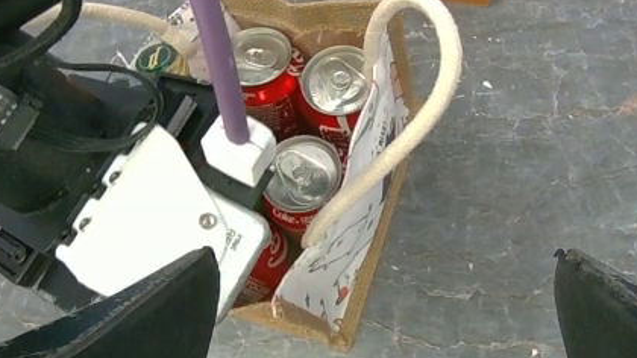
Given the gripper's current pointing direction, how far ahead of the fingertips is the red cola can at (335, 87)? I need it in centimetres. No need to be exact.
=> 23
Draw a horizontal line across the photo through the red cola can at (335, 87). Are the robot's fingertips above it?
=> no
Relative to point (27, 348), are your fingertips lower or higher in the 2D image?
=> higher
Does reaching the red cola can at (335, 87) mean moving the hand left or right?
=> left
